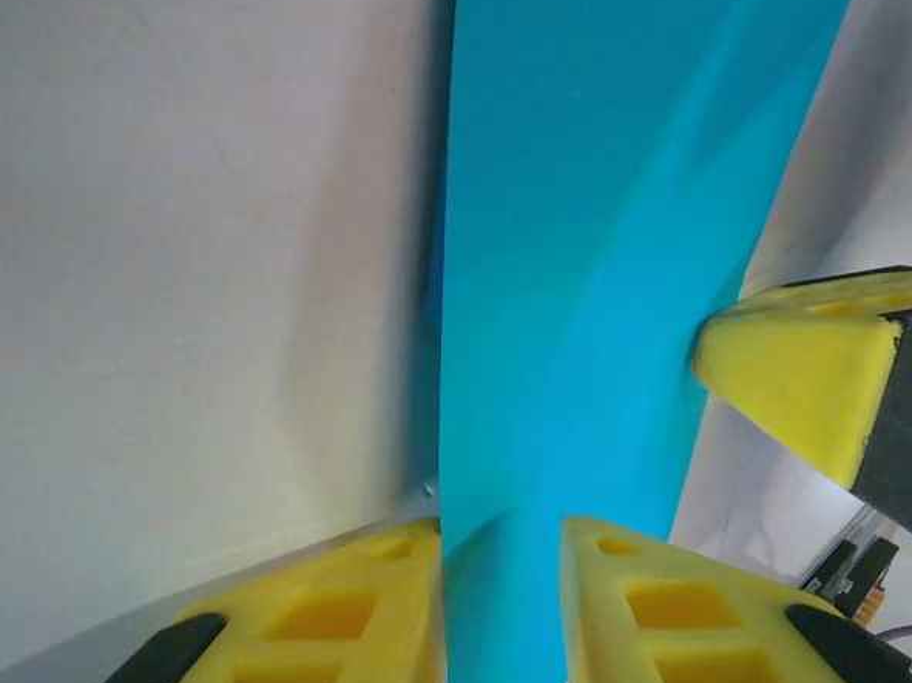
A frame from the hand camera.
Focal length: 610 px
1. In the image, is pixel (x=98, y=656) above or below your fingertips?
Below
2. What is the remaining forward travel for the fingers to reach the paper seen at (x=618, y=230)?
2.4 cm
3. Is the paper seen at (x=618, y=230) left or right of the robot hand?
Right
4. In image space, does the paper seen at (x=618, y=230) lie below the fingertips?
No
